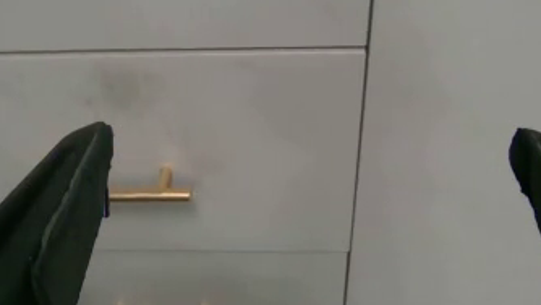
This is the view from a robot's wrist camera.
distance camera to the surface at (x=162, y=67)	38.0 centimeters
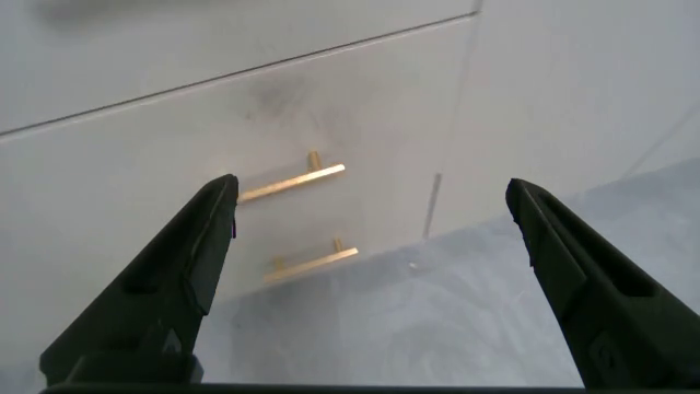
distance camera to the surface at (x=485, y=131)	50.3 centimeters
